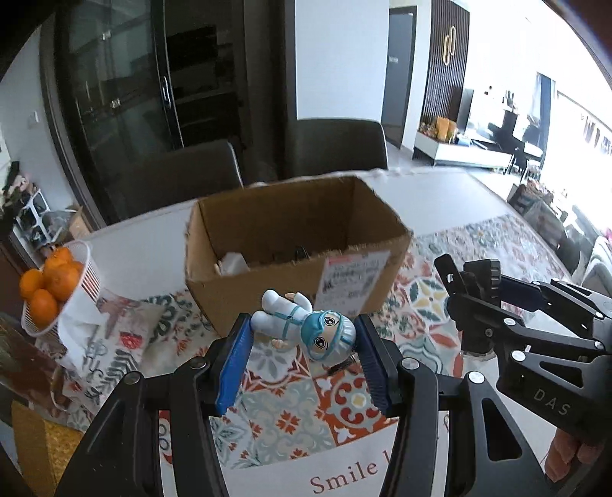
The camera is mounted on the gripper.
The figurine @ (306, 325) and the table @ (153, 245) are 494 millimetres apart.
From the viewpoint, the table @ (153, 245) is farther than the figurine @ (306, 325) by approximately 351 millimetres.
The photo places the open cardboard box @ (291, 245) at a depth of 391 millimetres.
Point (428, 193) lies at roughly 592 millimetres from the camera.
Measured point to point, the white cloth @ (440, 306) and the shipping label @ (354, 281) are 207 millimetres apart.
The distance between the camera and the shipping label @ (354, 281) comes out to 256 millimetres.
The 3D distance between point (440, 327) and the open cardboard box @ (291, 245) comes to 284 millimetres.
